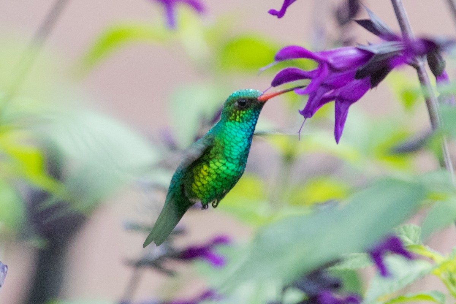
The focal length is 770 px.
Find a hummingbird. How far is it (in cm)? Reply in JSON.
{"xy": [212, 161], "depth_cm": 29.9}
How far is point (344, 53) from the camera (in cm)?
27.9
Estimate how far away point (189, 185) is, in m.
0.30
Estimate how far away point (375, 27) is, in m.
0.28
